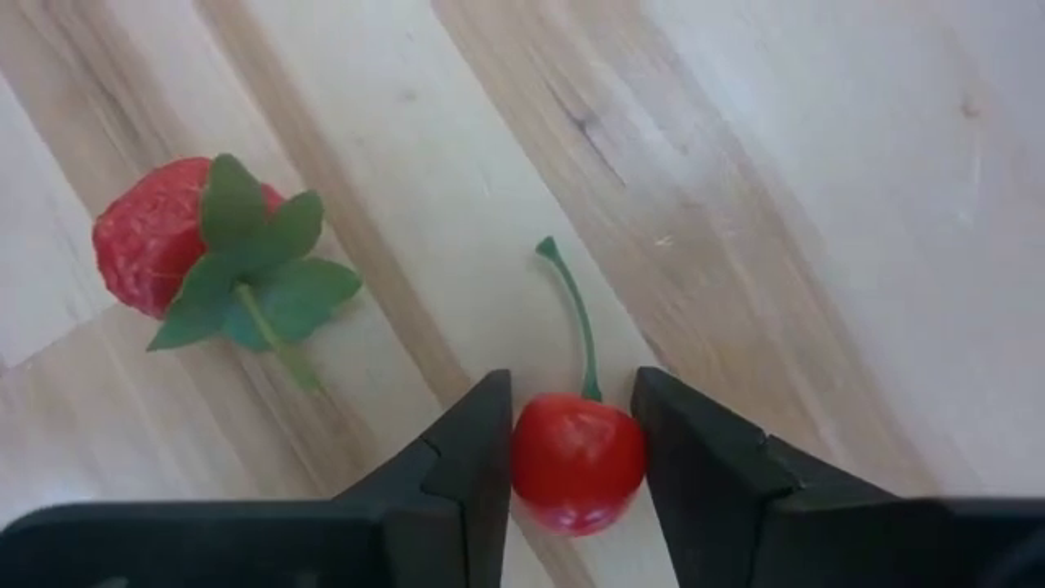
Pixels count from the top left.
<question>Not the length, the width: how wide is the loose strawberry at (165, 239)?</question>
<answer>0.7 inches</answer>
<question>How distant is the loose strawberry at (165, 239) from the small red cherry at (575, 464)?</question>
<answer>3.0 inches</answer>
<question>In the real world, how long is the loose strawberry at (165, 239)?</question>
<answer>1.1 inches</answer>
